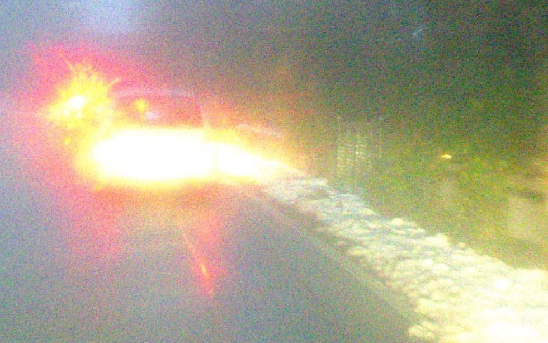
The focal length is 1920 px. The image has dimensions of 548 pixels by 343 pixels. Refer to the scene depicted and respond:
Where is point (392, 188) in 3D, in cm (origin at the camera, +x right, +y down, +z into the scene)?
(139, 19, 2240)

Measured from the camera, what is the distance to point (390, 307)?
1347 centimetres

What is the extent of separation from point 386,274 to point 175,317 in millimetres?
3460

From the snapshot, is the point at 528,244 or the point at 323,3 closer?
the point at 528,244

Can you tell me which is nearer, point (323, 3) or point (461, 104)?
point (461, 104)

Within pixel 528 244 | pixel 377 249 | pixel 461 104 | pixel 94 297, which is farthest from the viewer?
pixel 461 104

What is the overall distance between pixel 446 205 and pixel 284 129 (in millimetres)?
16150

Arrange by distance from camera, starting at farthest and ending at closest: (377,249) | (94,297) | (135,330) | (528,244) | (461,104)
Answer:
(461,104) → (377,249) → (528,244) → (94,297) → (135,330)

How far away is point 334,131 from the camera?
28046mm

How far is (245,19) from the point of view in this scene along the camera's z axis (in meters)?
40.0

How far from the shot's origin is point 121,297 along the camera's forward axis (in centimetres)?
1378

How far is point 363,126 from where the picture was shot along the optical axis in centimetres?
2558

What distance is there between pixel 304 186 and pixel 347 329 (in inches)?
540

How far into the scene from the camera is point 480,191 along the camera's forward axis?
56.3 feet

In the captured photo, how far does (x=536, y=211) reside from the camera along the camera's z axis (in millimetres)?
15171

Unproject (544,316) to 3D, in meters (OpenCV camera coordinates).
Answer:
(1.75, 0.93, 12.43)

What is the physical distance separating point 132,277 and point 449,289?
2590mm

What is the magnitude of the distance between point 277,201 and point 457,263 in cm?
863

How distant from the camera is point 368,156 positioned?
24828 millimetres

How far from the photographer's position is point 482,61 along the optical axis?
15.6 metres

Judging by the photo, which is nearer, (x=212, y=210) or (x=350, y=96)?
(x=212, y=210)

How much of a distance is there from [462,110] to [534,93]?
10.4 feet

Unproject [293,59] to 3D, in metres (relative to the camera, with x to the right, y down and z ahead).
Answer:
(0.35, -2.03, 34.95)
